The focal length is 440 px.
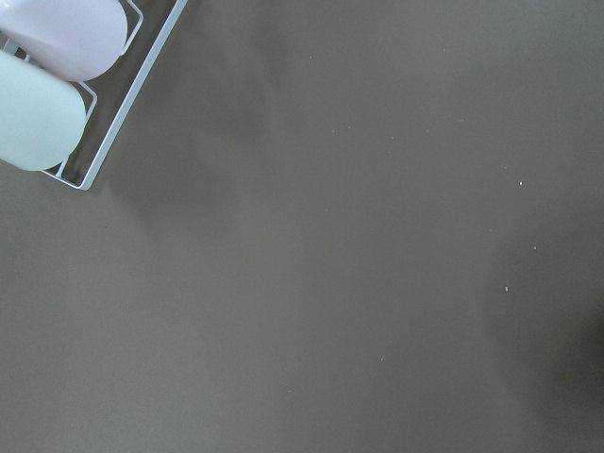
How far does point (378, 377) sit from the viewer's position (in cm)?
39.9

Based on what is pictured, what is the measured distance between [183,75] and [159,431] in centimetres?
33.3

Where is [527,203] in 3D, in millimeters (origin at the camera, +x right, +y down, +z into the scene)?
(206, -24, 402)

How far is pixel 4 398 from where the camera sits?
40.9cm

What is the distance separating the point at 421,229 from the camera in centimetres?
40.4

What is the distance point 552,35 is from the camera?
16.04 inches

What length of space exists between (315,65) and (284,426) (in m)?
0.335

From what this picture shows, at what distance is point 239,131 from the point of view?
0.413 meters

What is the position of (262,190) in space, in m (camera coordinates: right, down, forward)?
(-0.037, -0.036, 0.410)

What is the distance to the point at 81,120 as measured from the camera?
12.94 inches

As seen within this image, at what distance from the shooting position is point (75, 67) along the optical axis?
322 mm

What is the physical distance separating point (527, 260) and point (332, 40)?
0.272 m

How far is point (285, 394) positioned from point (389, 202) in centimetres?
20.0

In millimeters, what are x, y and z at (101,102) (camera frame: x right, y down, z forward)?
(-190, -120, 415)

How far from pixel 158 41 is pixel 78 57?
0.115 metres

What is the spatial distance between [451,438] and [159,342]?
0.279 metres

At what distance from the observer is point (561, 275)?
39.8cm

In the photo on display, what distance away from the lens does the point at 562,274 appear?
39.8 cm
